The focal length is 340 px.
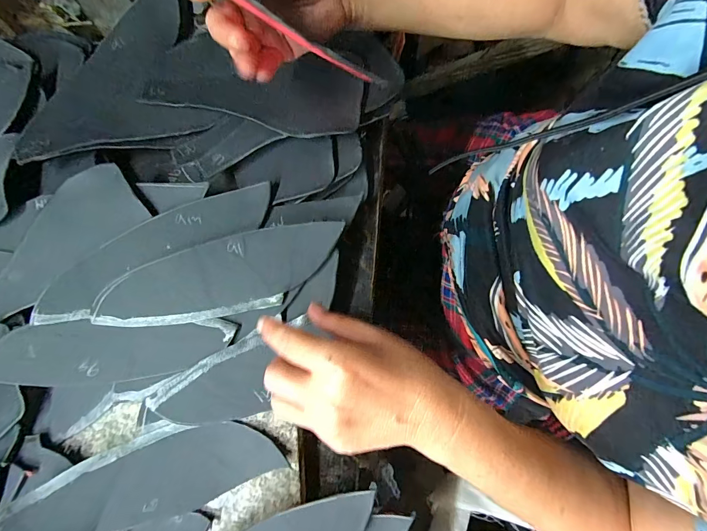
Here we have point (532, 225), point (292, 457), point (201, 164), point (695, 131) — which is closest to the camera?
point (695, 131)

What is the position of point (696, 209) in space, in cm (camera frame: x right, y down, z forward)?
(17.3, -2.8, 16.7)

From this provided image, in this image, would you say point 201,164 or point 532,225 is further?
point 201,164

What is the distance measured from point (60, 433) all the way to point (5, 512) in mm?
59

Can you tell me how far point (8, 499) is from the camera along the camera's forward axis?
0.297 meters

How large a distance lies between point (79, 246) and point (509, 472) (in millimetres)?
394

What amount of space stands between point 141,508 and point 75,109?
37.2cm

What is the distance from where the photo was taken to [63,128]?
33.7cm

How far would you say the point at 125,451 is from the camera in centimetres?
30.7

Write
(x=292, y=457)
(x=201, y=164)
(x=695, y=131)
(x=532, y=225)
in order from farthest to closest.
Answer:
1. (x=201, y=164)
2. (x=292, y=457)
3. (x=532, y=225)
4. (x=695, y=131)

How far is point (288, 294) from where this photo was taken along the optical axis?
311mm

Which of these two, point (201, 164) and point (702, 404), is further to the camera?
point (201, 164)

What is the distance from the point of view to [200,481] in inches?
11.86

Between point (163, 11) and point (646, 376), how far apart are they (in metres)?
0.530

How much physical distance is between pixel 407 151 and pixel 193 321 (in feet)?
1.266

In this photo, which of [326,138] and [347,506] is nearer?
[347,506]

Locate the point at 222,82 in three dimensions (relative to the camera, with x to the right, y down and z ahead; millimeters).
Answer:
(-129, -181, 340)

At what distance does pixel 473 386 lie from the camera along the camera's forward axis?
1.542 feet

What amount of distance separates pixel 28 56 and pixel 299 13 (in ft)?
1.041

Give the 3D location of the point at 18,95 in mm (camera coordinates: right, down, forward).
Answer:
(-348, -177, 364)

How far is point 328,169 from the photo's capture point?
322 millimetres

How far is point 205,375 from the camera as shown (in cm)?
30.8

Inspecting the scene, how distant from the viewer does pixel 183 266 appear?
0.312m
